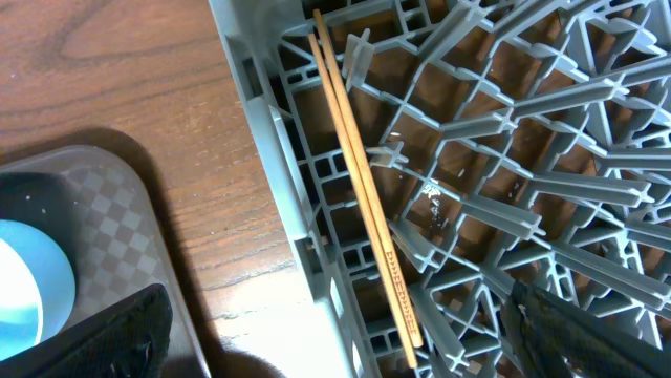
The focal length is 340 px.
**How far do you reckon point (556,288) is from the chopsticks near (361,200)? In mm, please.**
156 mm

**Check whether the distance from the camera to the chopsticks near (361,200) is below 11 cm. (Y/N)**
N

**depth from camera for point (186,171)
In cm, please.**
25.3 cm

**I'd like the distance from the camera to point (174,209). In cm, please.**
25.5 cm

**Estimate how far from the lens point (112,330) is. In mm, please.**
71 mm

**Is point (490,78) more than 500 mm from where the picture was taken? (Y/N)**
N

